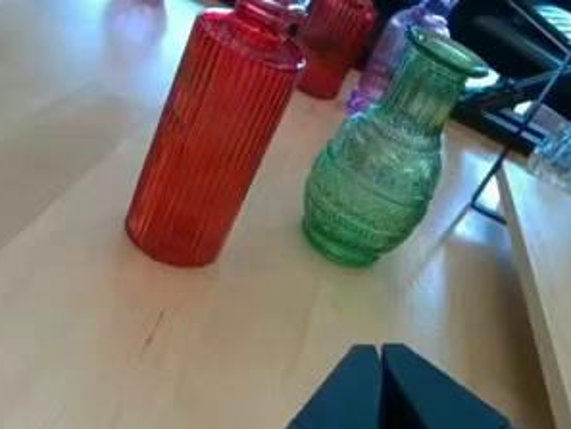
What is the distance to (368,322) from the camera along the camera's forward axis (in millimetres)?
339

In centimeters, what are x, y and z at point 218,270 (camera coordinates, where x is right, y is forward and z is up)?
(-3.5, 32.4, -2.9)

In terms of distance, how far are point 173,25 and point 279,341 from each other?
1.229ft

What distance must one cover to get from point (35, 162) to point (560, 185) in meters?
0.491

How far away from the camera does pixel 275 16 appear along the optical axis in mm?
268

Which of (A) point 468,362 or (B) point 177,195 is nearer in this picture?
(B) point 177,195

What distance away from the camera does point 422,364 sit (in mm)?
93

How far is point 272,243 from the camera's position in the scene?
1.193 ft

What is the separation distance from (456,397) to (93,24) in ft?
1.622

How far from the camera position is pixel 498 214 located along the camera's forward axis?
0.531m

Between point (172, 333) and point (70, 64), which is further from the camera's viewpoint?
point (70, 64)

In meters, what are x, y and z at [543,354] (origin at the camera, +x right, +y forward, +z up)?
(0.133, 0.310, -0.072)

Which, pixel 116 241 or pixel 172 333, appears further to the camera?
pixel 116 241

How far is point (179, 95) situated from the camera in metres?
0.278

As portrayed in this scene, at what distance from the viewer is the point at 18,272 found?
0.882 feet

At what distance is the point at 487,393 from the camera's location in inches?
12.96

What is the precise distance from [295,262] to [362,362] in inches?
10.31
